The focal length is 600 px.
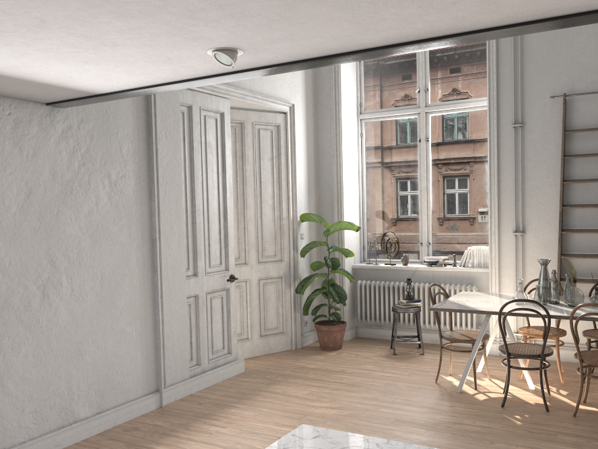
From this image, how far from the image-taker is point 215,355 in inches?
233

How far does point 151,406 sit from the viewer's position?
198 inches

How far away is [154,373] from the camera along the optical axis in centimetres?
512

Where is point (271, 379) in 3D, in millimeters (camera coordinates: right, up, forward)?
(-277, -1534, 5899)

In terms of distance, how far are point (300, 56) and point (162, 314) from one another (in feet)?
9.60

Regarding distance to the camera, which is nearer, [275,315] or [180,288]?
[180,288]

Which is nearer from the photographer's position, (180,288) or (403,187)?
(180,288)

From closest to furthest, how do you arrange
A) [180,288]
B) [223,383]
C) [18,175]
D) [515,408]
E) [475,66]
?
[18,175] → [515,408] → [180,288] → [223,383] → [475,66]

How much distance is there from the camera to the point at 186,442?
4.32 metres

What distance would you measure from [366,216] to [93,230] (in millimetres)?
4136

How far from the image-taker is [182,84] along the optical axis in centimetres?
365

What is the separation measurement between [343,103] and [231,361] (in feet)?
11.4

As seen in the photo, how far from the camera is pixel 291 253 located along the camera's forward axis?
7093 millimetres

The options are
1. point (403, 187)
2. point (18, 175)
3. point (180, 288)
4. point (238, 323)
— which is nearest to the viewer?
point (18, 175)

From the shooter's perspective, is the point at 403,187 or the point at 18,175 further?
the point at 403,187

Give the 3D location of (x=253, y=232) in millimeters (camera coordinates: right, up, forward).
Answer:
(-516, -96, 6792)

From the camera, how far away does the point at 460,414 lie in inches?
187

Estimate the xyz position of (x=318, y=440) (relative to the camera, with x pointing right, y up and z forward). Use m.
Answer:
(0.11, -1.19, 3.28)

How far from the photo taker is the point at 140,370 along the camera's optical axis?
498 centimetres

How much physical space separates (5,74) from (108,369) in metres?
2.38

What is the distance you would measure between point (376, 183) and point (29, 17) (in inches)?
229

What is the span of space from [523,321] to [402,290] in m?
1.45

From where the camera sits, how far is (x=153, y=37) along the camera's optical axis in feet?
8.91
